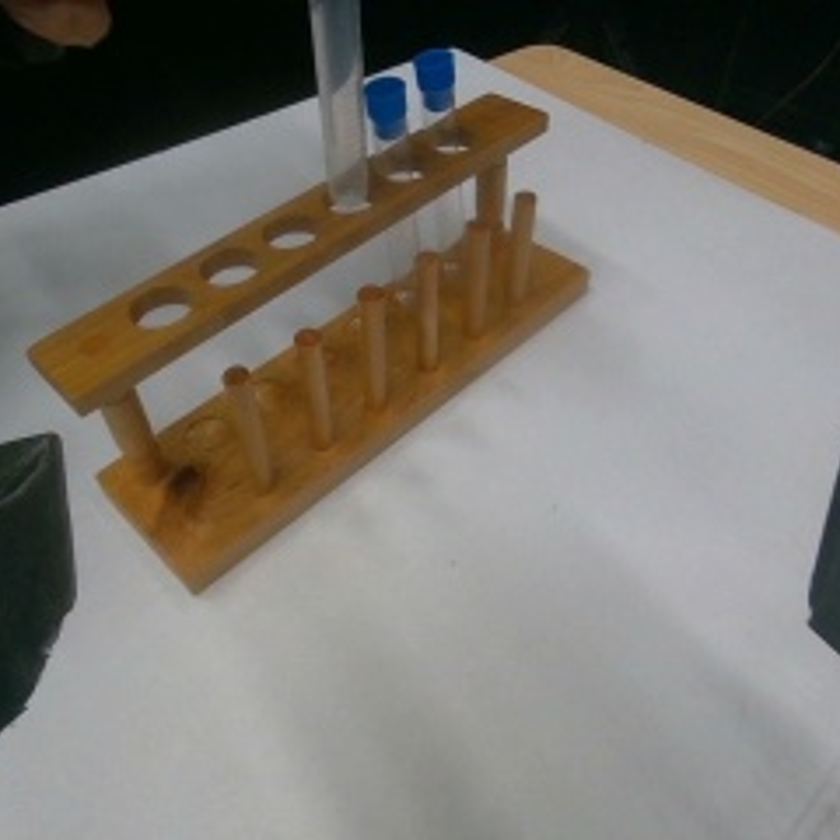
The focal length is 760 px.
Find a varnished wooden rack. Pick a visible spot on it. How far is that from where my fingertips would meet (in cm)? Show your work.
Where the fingertips would meet: at (422, 463), depth: about 11.2 cm
Varnished wooden rack: at (211, 481), depth: about 29.9 cm
Ahead = object depth - fingertip depth = 29.9 - 11.2 = 18.7 cm
Right of the fingertips: about -6.8 cm
Down from the fingertips: about 1.8 cm
Distance = sqrt(ahead^2 + right^2 + down^2) = sqrt(18.7^2 + (-6.8)^2 + 1.8^2) = 20.0 cm
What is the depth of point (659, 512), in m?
0.289
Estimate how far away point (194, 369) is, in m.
0.366
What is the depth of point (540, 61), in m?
0.613
